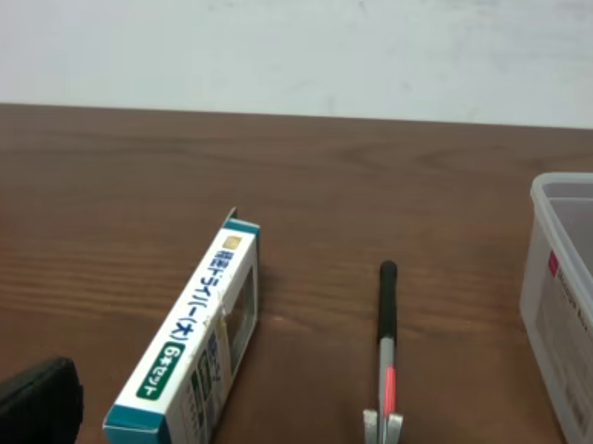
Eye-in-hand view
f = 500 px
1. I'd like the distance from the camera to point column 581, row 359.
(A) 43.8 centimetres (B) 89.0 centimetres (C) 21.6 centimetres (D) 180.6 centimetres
(C)
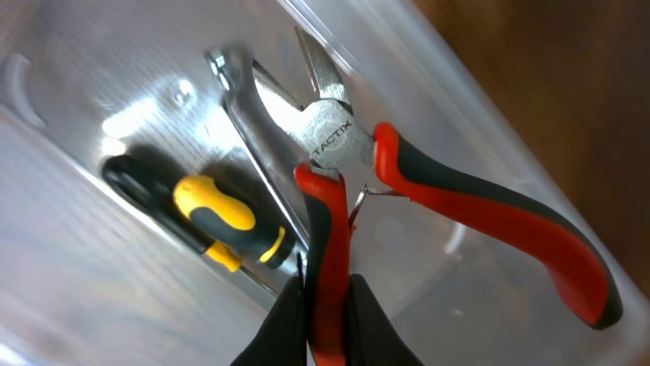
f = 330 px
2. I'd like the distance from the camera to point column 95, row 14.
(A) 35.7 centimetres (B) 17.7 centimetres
(B)
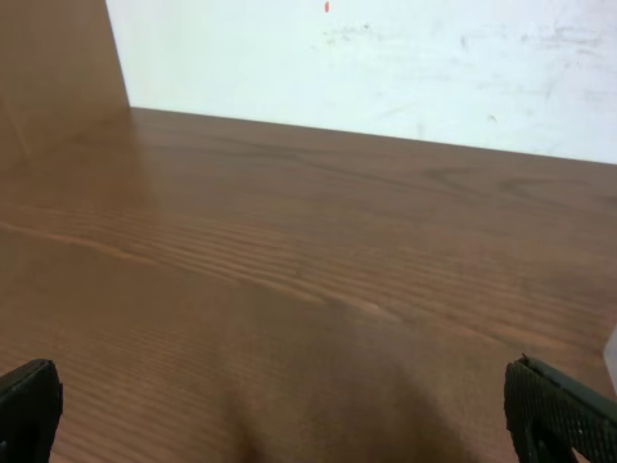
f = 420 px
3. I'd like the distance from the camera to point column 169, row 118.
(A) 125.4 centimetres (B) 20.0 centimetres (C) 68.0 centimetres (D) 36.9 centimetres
(C)
